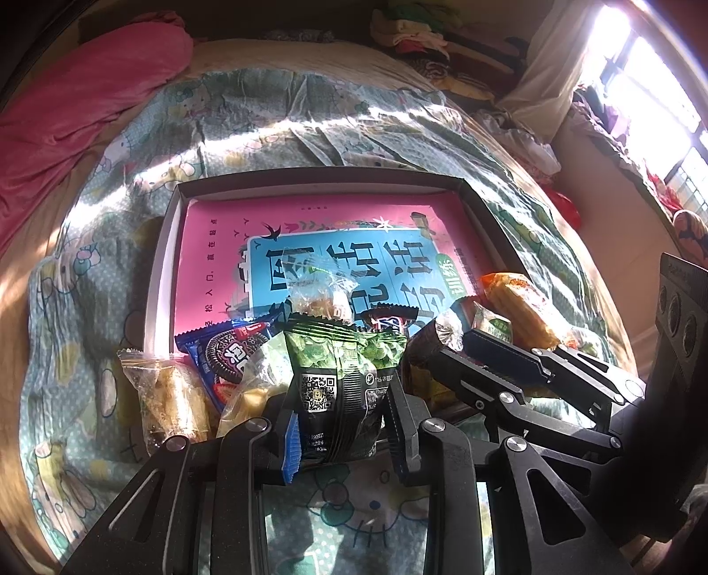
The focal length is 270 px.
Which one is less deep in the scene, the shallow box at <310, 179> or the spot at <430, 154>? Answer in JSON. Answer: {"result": "shallow box at <310, 179>"}
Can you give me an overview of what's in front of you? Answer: I see a shallow open box with a pink and blue printed base, resting on a patterned sheet on what looks like a bed. Several packaged snacks are gathered at its near side, close to my black gripper. Folded clothes are stacked in the background, and there is a bright window on the right.
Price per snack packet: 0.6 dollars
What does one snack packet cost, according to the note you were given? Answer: One snack packet costs 0.6 dollars.
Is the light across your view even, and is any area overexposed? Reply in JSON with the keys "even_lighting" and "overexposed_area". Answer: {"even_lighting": false, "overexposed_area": "window at the upper right"}
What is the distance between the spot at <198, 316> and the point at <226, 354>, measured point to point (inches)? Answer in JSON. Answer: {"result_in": 2.0}
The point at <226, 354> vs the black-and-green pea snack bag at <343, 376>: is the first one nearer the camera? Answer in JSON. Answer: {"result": false}
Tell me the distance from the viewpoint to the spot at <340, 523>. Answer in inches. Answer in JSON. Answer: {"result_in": 5.1}
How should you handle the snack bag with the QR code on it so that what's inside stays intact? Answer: Grip it gently and lift it slowly, since squeezing too hard could crush the contents or burst the packet.
